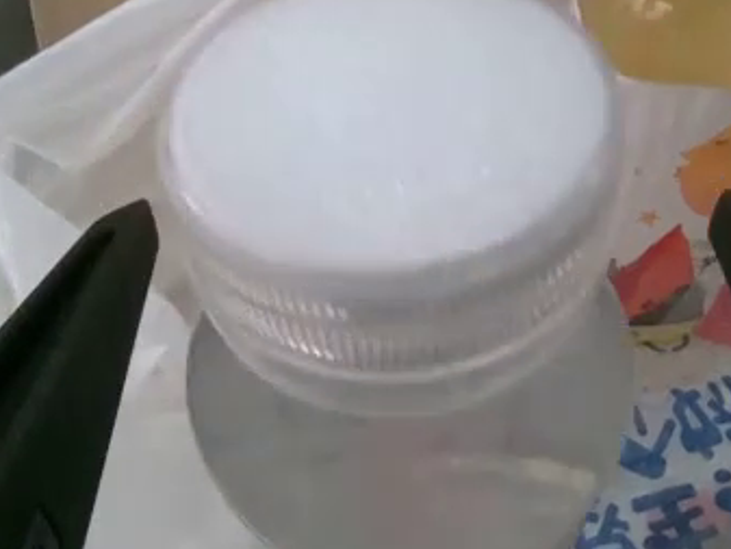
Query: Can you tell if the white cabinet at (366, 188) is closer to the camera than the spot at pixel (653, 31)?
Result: I can't spot any white cabinet.
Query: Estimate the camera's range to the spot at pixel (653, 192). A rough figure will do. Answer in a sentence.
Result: It's 7 inches away.
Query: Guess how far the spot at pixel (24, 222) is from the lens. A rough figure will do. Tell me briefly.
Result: Around 8 inches.
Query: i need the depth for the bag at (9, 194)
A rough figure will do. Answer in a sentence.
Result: The camera is 8 inches from the bag at (9, 194).
